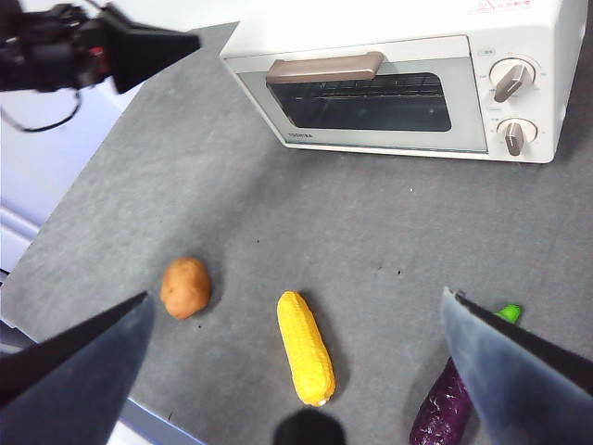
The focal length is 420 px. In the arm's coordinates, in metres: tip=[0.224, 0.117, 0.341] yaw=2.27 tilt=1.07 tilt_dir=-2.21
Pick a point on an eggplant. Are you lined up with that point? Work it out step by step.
Eggplant: at (451, 406)
Where the gripper would land, going straight down: below the picture
Gap right in the picture: about 0.020 m
Gap up in the picture: about 0.035 m
Picture right, in the arm's axes = (cos(yaw), sin(yaw)) = (cos(2.27), sin(2.27)) = (-0.644, 0.765)
Picture up, in the arm's axes = (-sin(yaw), cos(yaw)) = (-0.765, -0.644)
Move = gap right * picture right + gap up * picture up = 0.020 * (-0.644, 0.765) + 0.035 * (-0.765, -0.644) = (-0.040, -0.007) m
New position = tip + move = (0.224, 0.117) + (-0.040, -0.007) = (0.184, 0.110) m
Length of the move = sqrt((-0.040)^2 + (-0.007)^2) = 0.041 m
Lined up (within 0.02 m)? 0.041 >= 0.02, so no
